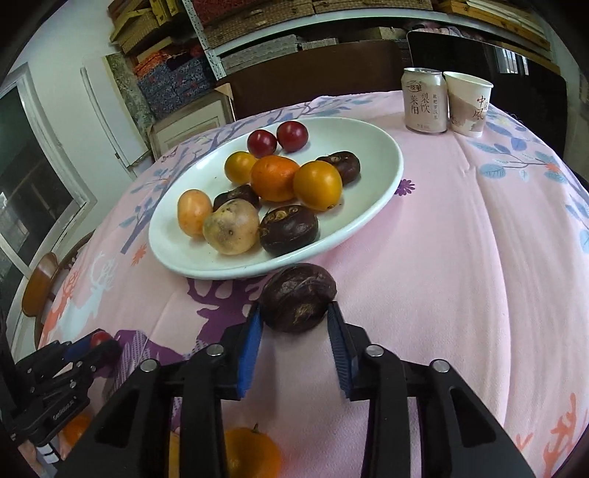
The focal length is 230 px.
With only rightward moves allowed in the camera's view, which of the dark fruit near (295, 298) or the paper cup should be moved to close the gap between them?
the dark fruit
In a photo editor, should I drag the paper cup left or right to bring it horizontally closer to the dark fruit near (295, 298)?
left
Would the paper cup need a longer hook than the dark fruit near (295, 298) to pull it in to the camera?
yes
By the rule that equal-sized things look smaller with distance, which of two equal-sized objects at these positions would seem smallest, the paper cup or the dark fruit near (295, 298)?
the paper cup
